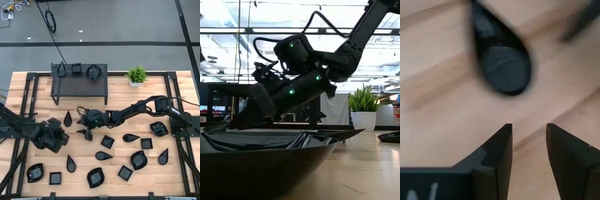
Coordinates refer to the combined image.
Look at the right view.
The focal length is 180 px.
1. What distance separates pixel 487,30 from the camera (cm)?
16.3
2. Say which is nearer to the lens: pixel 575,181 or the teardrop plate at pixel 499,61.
pixel 575,181
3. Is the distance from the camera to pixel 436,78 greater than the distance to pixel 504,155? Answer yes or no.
Yes
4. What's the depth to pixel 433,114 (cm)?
14.8
